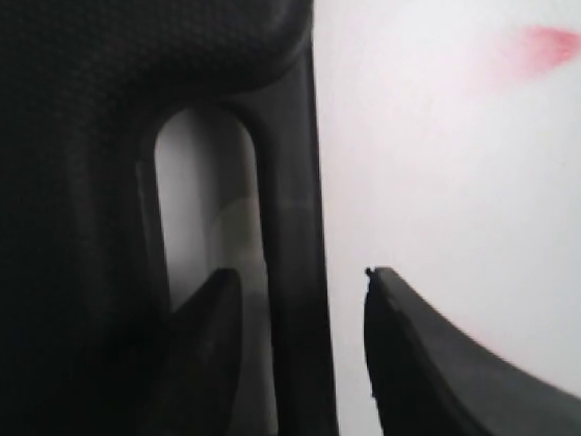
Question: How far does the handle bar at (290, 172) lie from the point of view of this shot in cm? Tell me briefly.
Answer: The camera is 10.6cm from the handle bar at (290, 172).

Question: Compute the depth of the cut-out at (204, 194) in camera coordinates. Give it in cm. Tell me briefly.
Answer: Roughly 14.5cm from the viewpoint.

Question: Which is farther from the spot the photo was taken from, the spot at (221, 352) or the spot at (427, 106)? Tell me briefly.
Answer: The spot at (427, 106), I'd say.

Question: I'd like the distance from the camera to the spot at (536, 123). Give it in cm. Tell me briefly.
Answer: I'd estimate 15.4cm.

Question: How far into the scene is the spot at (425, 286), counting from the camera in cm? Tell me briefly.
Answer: 15.9cm from the camera.

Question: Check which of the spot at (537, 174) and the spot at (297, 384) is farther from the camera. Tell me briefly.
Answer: The spot at (537, 174), I'd say.

